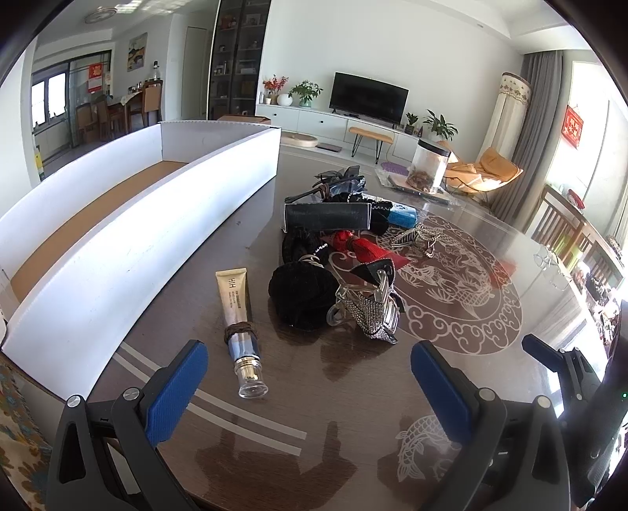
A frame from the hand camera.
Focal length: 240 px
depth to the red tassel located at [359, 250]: 26.3 cm.
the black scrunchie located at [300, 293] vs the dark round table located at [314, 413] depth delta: 4.6 cm.
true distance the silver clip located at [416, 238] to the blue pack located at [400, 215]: 4.7 cm.
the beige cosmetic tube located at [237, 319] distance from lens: 19.2 cm.
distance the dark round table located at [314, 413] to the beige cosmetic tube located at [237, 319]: 9.7 cm.
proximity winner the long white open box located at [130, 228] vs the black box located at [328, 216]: The long white open box.
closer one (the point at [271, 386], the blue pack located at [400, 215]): The point at [271, 386].
